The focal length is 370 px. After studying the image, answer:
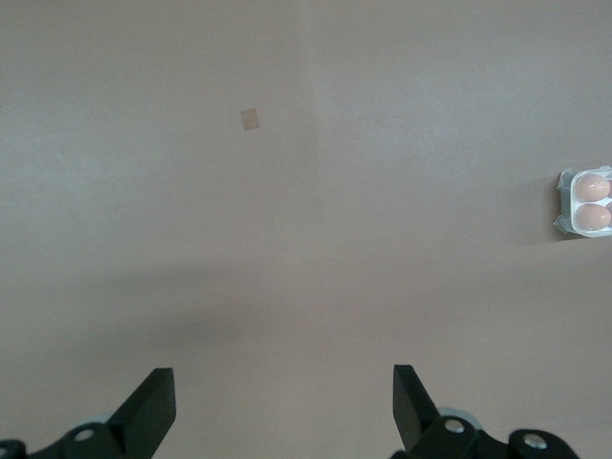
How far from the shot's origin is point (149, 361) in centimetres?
60.4

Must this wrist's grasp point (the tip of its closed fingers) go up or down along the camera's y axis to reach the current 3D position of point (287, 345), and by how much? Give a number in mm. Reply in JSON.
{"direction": "down", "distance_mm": 122}

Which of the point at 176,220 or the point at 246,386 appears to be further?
the point at 246,386

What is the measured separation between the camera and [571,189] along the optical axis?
0.562 m

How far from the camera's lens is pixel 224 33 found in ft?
1.780

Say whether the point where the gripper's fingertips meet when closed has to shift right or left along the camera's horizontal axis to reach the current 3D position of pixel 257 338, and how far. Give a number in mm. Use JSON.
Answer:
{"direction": "left", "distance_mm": 73}

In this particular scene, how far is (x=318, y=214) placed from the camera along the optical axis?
58.2 cm

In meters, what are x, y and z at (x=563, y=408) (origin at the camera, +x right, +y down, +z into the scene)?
(0.443, 0.305, 0.639)

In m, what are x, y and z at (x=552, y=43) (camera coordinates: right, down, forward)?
(0.370, -0.289, 0.559)

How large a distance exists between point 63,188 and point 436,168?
0.577 m

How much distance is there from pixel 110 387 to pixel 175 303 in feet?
0.602

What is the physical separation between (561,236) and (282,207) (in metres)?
0.456

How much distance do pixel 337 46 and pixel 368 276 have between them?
35.6 cm

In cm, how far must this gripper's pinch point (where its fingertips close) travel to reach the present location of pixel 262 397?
50.6

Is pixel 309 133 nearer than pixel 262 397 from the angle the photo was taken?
Yes

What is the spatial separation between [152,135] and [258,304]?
0.308 meters

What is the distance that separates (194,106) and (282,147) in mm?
145

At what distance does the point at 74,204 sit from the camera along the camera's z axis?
567 mm

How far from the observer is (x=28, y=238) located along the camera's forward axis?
572 millimetres

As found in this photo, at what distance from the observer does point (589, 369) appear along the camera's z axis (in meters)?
0.631

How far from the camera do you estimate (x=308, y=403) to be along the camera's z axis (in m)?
0.623

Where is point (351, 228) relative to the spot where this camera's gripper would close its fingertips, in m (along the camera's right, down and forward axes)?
(0.077, -0.071, 0.422)

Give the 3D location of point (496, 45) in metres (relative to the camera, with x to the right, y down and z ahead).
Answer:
(0.285, -0.285, 0.557)

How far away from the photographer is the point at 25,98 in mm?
545

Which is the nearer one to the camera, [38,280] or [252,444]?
[38,280]
